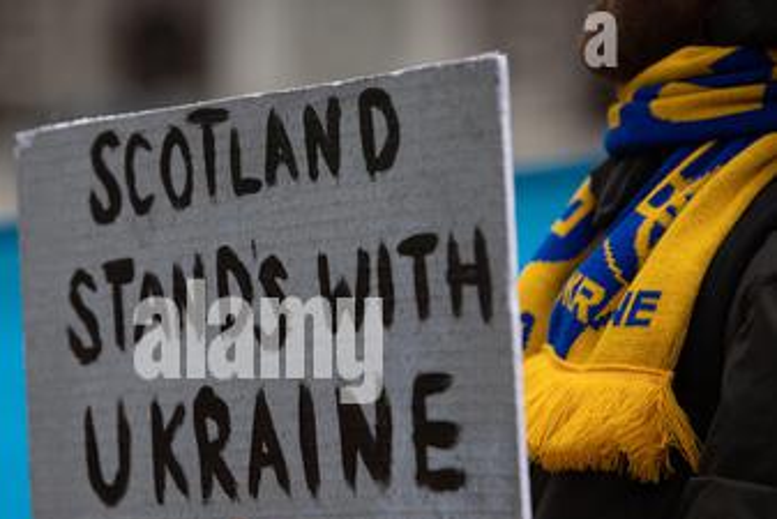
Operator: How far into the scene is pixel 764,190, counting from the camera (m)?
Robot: 1.73 meters
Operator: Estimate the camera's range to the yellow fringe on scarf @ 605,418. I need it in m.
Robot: 1.73 meters
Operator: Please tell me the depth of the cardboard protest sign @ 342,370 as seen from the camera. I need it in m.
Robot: 1.70 meters
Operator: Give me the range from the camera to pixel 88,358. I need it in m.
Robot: 1.84 meters
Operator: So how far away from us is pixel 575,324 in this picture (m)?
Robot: 1.85 meters
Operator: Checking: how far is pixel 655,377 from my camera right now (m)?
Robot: 1.72 meters
